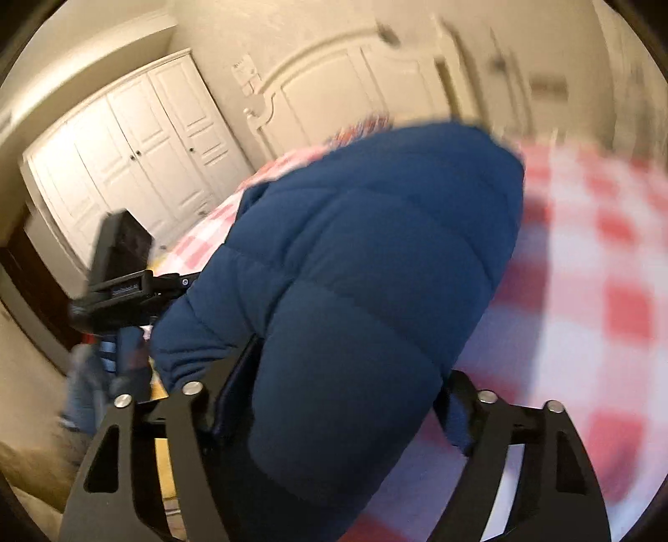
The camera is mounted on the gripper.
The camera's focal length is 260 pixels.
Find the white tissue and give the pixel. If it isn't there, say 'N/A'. N/A
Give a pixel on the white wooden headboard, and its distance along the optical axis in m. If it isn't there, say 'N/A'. [334, 96], 1.2 m
